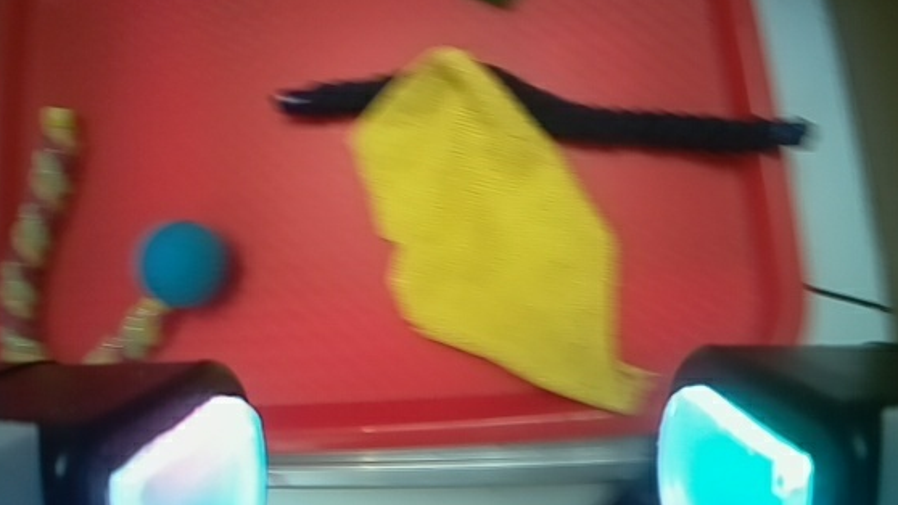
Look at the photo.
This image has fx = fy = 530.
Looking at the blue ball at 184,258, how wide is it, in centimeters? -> about 4.9cm
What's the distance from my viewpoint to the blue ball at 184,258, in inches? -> about 11.6in
